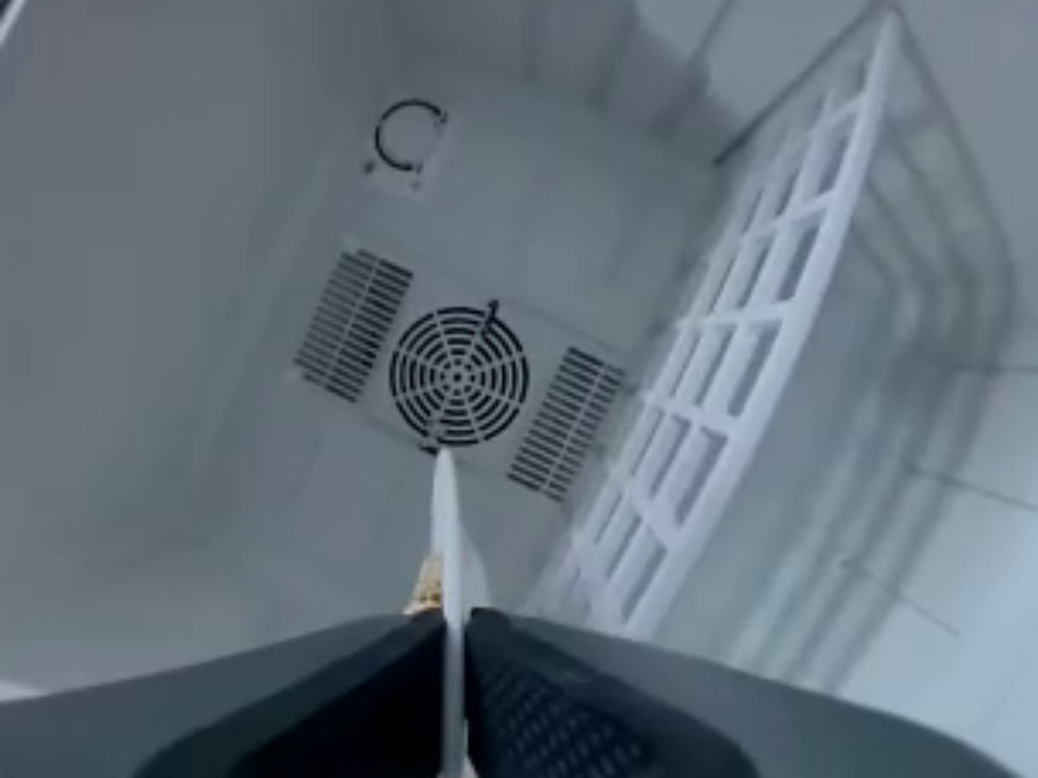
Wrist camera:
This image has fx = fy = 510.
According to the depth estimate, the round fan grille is 0.303 metres from the camera.
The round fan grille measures 0.083 metres across.
